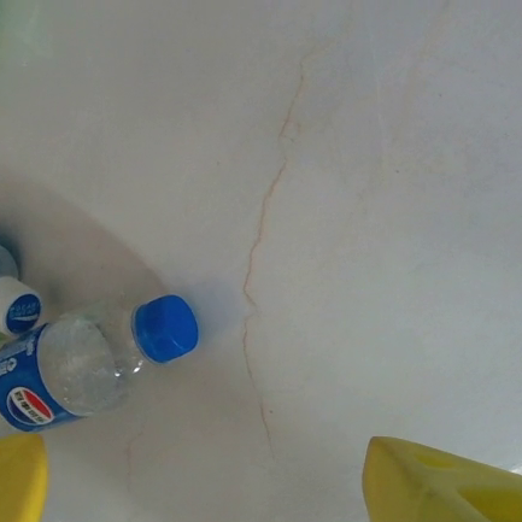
Query: Which half of the frame is the worse place to drop a tool that must not touch the blue Pepsi label seen at 23,398, right or left?
Result: left
Query: Seen from the camera, to align the gripper with the blue Pepsi label seen at 23,398, should I move the blue Pepsi label seen at 23,398 right or left?
Result: right
Query: Fill the blank with right or left so the sentence is correct for the camera view: 'The gripper is not to the ___ of the white cap seen at 6,306.'
Result: left
Query: Suppose someone nudged the white cap seen at 6,306 closer to the gripper. In the camera's view, would it shift right or left?
Result: right
